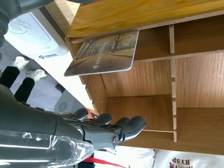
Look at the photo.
Can you measure the spot at (190, 65) to the spot at (106, 87), in cm? Roughly is fine.
Answer:
Approximately 13cm.
Judging from the image, how far is the spot at (107, 81) from the spot at (105, 98), in cm? Roughly is fine.
Answer:
Approximately 3cm.
For this image, determine the depth of the spot at (106, 87). Report lengths in cm. Roughly is fine.
Answer:
Approximately 27cm.
Can you tell me whether the spot at (190, 65) or the spot at (105, 98) is closer to the camera?
Answer:
The spot at (190, 65).
I want to know how far the spot at (122, 108) is from the camera. Report lengths in cm. Roughly is fine.
Answer:
Approximately 26cm.
